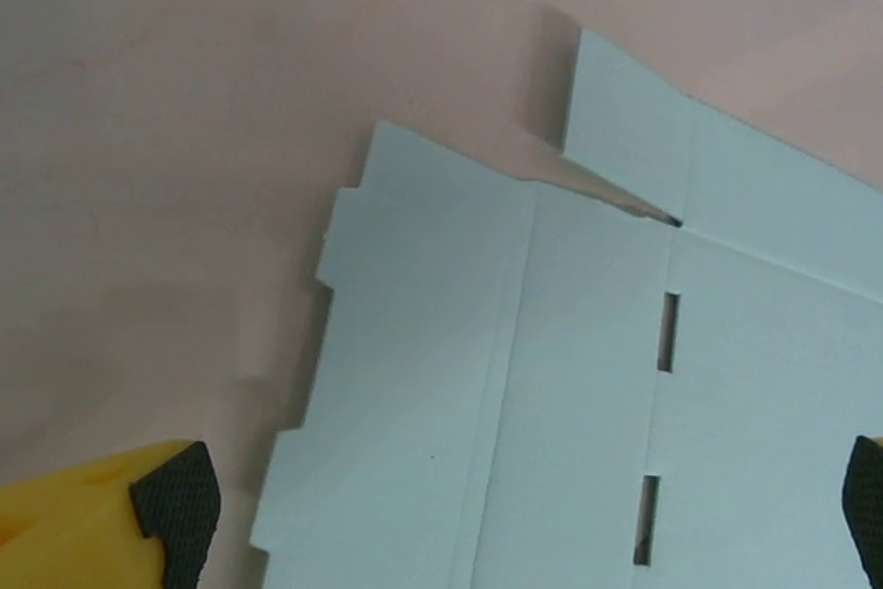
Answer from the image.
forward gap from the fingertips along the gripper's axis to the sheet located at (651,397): 2 in
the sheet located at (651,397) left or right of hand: right
